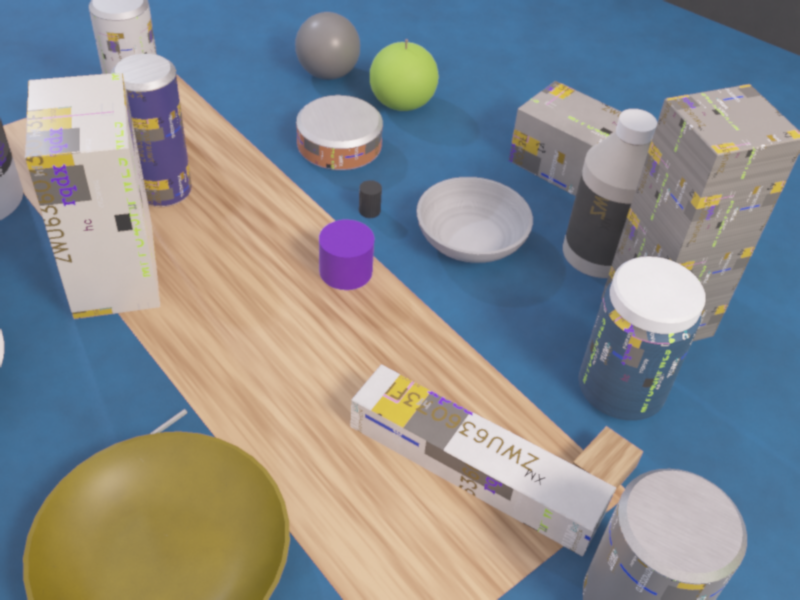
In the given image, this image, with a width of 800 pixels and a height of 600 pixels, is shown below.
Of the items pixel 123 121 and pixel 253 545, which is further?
pixel 123 121

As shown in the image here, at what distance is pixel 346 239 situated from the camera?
769 millimetres

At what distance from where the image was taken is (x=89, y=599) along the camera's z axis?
1.891ft

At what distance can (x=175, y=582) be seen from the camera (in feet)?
1.936

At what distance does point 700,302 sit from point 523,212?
235 millimetres

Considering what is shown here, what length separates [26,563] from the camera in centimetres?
56.6

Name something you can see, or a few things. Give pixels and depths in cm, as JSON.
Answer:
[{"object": "bottle", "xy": [607, 194], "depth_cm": 74.9}, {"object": "cylinder", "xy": [346, 254], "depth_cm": 75.7}]

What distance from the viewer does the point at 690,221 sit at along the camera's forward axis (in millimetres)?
646

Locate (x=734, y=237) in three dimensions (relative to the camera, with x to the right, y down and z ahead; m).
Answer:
(0.250, -0.047, 0.677)

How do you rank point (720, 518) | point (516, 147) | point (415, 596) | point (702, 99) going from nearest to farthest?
point (720, 518) < point (415, 596) < point (702, 99) < point (516, 147)

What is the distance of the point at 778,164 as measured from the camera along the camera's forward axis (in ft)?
2.073

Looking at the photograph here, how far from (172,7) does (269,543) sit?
0.733 metres

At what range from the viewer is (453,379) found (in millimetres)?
723

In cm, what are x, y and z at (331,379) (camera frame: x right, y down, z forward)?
(-5.4, 6.3, 71.6)

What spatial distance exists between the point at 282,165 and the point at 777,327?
0.482 metres

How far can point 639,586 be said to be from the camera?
52.3 cm

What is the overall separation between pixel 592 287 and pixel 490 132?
235 mm

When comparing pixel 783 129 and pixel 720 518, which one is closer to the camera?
pixel 720 518
